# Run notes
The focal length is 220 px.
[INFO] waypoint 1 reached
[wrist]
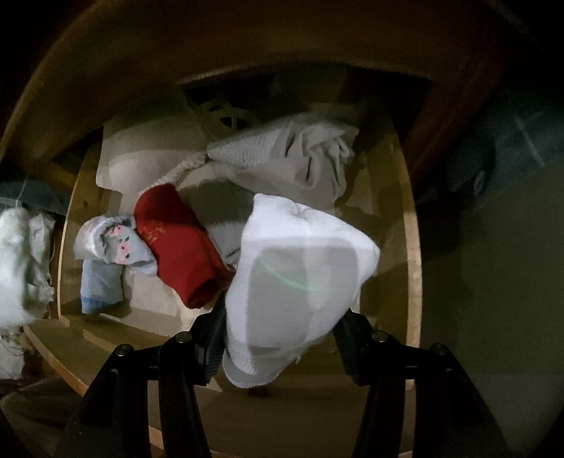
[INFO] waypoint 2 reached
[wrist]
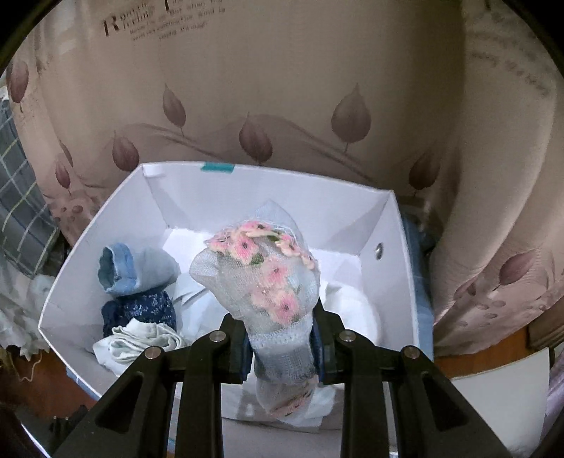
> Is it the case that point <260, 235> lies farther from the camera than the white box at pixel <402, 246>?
no
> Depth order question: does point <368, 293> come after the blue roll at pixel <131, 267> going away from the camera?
yes
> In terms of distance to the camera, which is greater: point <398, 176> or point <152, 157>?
point <152, 157>
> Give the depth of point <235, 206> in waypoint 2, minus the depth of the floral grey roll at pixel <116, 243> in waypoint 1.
103 mm
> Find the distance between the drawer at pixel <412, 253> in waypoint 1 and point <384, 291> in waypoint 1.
55 mm
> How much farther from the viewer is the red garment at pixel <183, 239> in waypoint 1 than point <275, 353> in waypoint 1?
90 mm
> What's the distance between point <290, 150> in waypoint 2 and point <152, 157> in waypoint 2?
293 mm
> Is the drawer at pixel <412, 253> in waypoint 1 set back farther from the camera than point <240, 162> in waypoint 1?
no
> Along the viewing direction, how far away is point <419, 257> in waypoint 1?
119 mm
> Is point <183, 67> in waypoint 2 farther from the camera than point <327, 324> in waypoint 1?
yes
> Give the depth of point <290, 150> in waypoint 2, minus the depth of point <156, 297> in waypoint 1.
121 mm
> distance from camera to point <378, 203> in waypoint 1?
180 mm
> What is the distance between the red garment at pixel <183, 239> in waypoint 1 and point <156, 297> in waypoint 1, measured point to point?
90 mm
